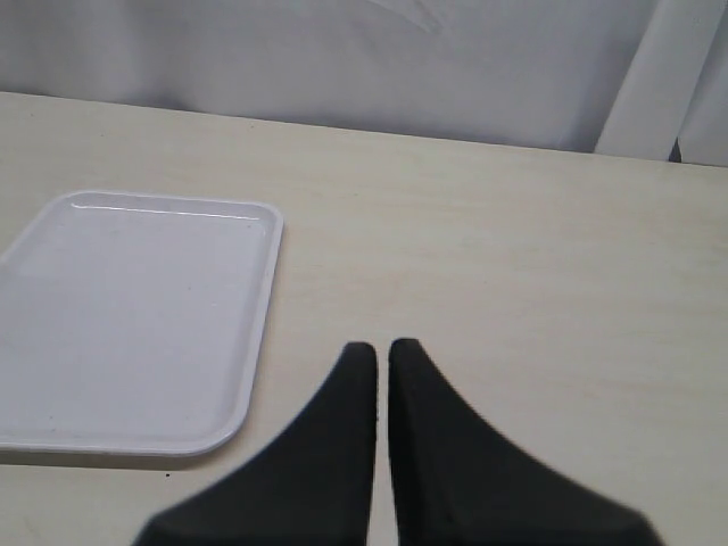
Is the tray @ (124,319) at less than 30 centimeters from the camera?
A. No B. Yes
A
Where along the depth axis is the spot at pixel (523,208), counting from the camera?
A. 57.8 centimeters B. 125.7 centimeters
A
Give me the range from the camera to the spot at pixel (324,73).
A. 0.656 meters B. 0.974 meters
A
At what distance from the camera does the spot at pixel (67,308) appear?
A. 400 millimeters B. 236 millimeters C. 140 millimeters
A
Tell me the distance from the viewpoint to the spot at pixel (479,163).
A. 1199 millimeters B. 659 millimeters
B
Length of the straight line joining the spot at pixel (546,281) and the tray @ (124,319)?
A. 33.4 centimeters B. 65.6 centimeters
A
